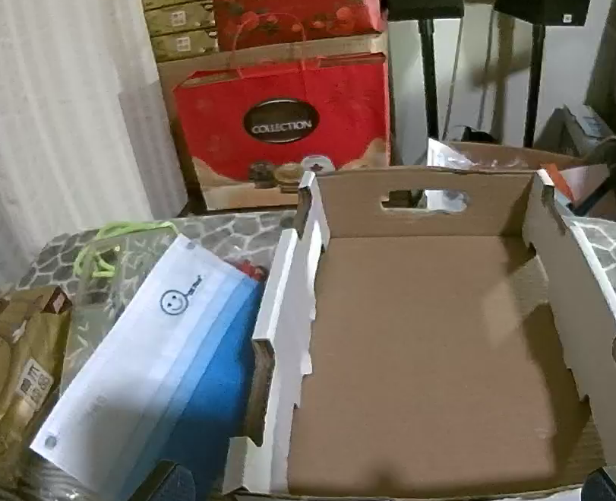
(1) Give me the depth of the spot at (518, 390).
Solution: Approximately 23.8 centimeters.
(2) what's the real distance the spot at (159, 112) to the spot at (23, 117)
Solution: Approximately 34.6 centimeters.
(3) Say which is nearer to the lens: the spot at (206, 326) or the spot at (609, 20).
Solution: The spot at (206, 326).
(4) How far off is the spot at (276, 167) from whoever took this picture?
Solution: Approximately 76.7 centimeters.
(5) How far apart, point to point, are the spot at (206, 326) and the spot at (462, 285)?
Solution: Approximately 17.8 centimeters.
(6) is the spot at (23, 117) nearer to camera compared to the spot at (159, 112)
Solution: Yes.
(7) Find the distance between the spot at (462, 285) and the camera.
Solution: Approximately 31.8 centimeters.
